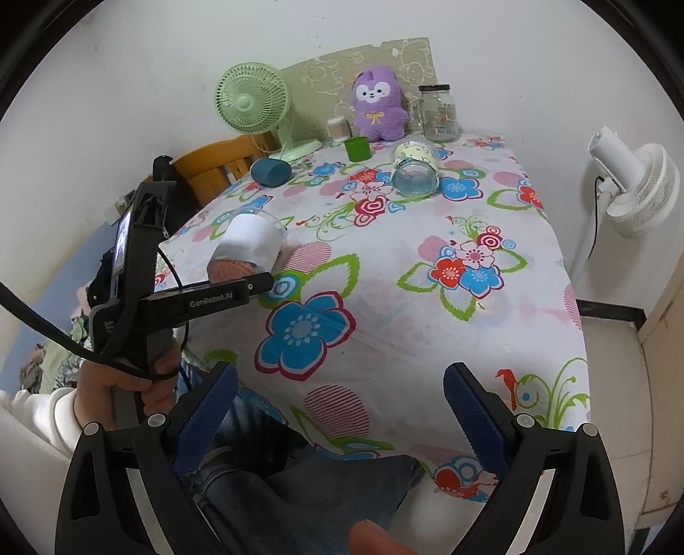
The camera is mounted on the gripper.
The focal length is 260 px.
Tell me the distance from the camera to the surface at (225, 121). In inches, please. A rough figure will do. Reply in plain English.

Along the camera's viewing axis, the surface at (225, 121) is 23 inches out.

Does the surface at (460, 116) fall at a range of less than 10 inches from the camera? (yes/no)

No

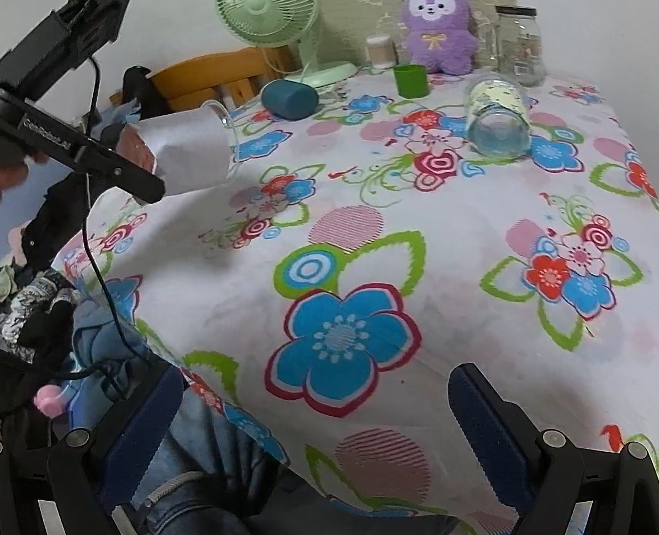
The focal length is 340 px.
Tell me the distance from the camera to the surface at (398, 222). In inches, please. A rough figure will do. Reply in plain English.

Along the camera's viewing axis, the surface at (398, 222) is 10 inches out.

Does the surface at (522, 228) fall at a range of less than 4 inches from the camera? (yes/no)

No

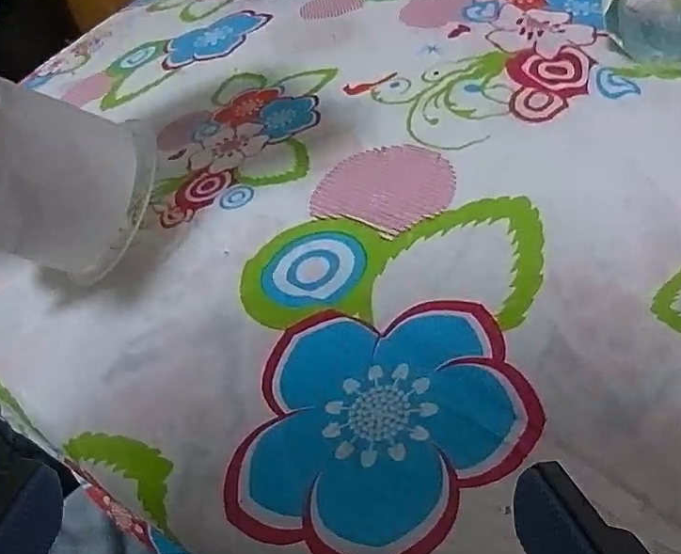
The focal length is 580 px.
Tell me the distance from the camera to the surface at (255, 12). In inches, please. A rough figure will do. Reply in plain English.

Along the camera's viewing axis, the surface at (255, 12) is 17 inches out.

Does the surface at (498, 59) fall at a range of less than 18 inches from the camera? (yes/no)

Yes

